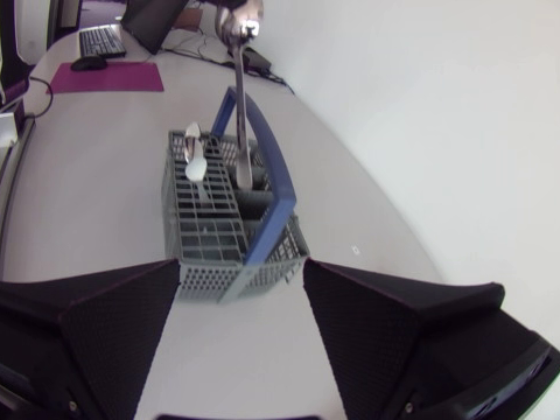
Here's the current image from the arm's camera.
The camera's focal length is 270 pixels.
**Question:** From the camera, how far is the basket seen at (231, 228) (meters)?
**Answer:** 0.280 m

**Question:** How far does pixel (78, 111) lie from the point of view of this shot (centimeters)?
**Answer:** 45.0 cm

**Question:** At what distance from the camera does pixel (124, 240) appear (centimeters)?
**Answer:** 33.0 cm

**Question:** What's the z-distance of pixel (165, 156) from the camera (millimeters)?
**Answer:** 476 mm

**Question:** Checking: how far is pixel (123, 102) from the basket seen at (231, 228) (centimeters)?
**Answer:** 51.2 cm

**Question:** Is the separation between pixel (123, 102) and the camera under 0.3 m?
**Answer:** no

